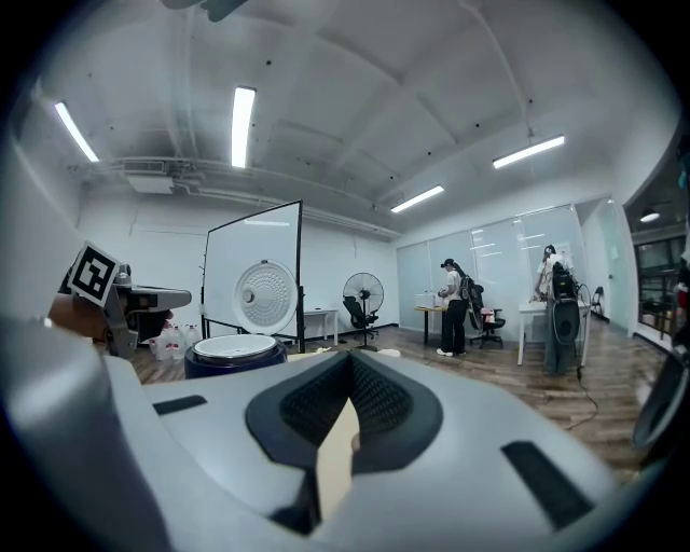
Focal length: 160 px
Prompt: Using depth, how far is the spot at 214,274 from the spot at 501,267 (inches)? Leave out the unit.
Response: 172.8

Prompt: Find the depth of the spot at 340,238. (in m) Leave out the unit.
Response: 4.066

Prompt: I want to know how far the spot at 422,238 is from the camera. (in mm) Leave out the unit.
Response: 4125

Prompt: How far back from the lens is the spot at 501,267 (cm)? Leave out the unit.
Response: 250.3

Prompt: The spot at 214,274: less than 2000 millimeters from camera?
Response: yep

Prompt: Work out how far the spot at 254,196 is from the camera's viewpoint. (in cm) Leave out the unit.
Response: 254.2

